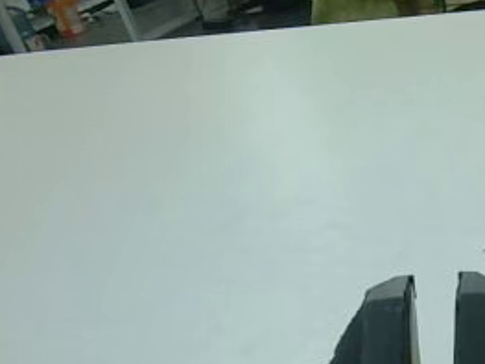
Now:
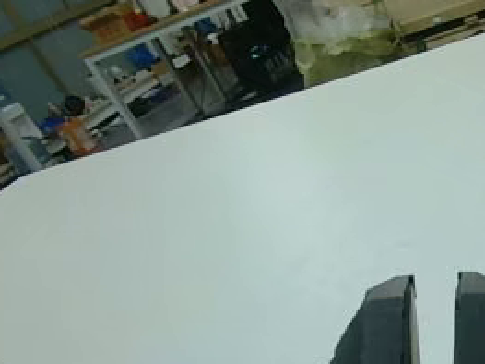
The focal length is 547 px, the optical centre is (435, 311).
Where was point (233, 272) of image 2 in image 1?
[160, 214]
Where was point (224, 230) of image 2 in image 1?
[165, 165]
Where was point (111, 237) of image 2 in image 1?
[52, 147]
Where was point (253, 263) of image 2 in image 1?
[182, 209]
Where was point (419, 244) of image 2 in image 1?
[347, 227]
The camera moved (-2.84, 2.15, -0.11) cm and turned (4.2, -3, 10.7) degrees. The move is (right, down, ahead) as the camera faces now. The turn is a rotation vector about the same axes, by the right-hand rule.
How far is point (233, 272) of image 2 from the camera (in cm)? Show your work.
Match in image 1: (160, 214)
Lens distortion: small
Without the rotation = (160, 214) rotated by (-4.2, 3, -10.7) degrees = (188, 305)
Disparity in x = 188 - 233 = -45 px
Pixels from centre = 188 - 435 = -247 px
Depth = (focal length * move right - pixels from centre * move ahead) / disparity = (547 * (-2.84) - (-247) * (-0.11)) / (-45) = (-1553.48 - 27.17) / (-45) = -1580.65 / (-45) = 35.1 cm
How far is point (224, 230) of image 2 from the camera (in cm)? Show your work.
Match in image 1: (165, 165)
Lens distortion: small
Without the rotation = (165, 165) rotated by (-4.2, 3, -10.7) degrees = (185, 258)
Disparity in x = 185 - 224 = -39 px
Pixels from centre = 185 - 435 = -250 px
Depth = (focal length * move right - pixels from centre * move ahead) / disparity = (547 * (-2.84) - (-250) * (-0.11)) / (-39) = (-1553.48 - 27.5) / (-39) = -1580.98 / (-39) = 40.5 cm
